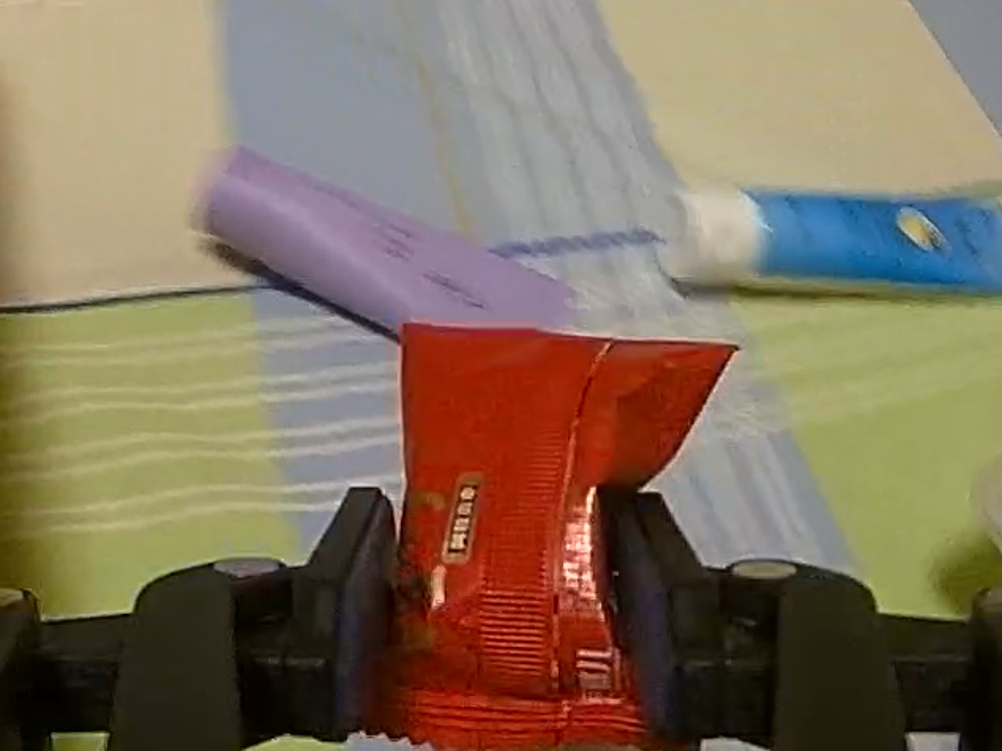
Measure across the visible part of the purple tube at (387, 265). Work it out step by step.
Physical size ≈ 3.2 cm
Edges: (363, 324), (407, 220)
Size in pixels = √((407 − 363)² + (324 − 220)²) = 113 px
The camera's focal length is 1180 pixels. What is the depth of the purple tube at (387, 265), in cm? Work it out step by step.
Depth = focal length × physical size ÷ size in pixels = 1180 × 3.2 ÷ 113 = 33.4 cm
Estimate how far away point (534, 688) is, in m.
0.130
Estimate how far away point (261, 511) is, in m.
0.292
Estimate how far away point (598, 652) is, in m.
0.131
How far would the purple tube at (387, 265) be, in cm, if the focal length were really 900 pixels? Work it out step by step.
Depth = focal length × physical size ÷ size in pixels = 900 × 3.2 ÷ 113 = 25.5 cm
